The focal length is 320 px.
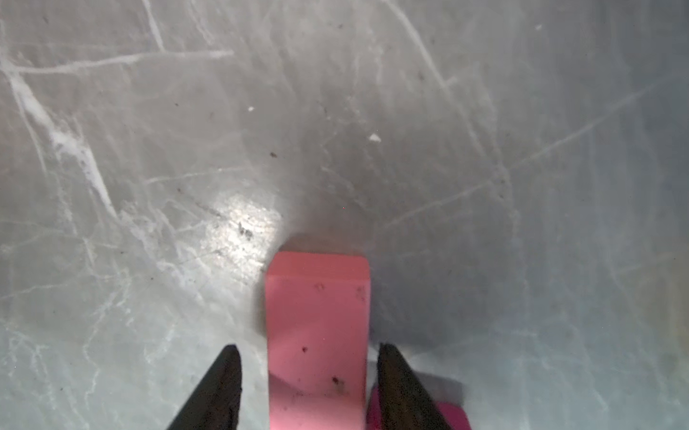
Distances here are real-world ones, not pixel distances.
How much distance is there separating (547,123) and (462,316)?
0.057 metres

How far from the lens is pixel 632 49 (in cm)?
8.3

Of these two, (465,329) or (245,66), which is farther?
(465,329)

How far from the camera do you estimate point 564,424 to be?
0.118m

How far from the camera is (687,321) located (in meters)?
0.105

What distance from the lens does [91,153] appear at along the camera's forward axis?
9.3cm

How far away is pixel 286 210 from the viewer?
0.098 m

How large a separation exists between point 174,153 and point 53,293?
0.071 m

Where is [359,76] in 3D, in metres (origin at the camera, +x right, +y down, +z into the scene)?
(0.004, -0.035, 0.085)

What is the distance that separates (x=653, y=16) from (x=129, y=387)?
19.1 cm

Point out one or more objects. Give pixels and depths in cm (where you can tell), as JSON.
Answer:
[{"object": "magenta cube", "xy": [456, 426]}, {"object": "pink block", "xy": [318, 297], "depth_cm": 9.0}]

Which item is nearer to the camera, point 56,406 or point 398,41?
point 398,41

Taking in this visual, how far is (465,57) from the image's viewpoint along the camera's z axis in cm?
8.3

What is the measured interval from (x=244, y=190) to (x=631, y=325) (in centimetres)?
11.8

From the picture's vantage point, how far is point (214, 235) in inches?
3.96

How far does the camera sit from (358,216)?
0.098m

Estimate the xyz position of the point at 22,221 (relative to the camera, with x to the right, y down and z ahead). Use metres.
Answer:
(-0.112, 0.002, 0.101)
